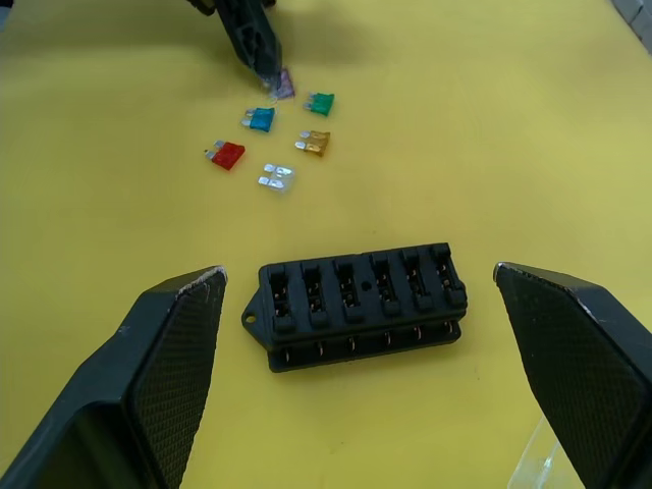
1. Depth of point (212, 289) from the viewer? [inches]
3.8
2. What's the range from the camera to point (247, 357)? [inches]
7.0
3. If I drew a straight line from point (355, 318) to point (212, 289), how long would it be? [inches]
3.2
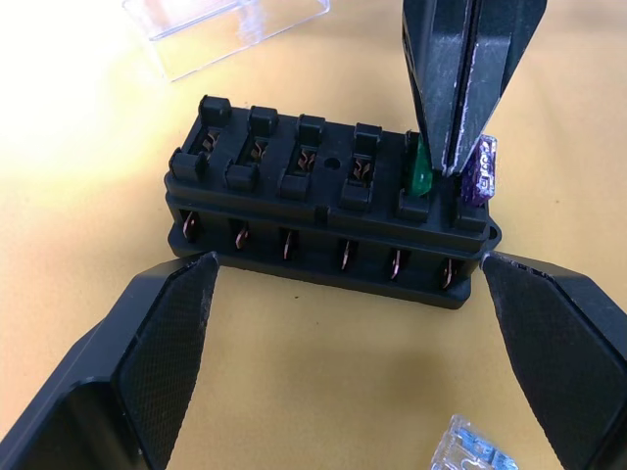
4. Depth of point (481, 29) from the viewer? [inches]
3.6
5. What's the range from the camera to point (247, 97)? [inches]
7.0
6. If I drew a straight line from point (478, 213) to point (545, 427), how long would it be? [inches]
2.1
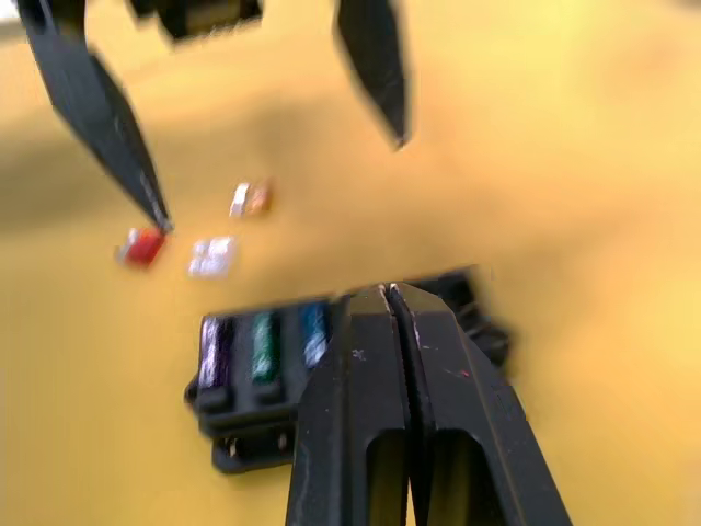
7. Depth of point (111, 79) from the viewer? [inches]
4.5
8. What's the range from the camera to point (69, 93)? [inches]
4.3
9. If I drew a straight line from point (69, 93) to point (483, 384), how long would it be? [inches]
4.7
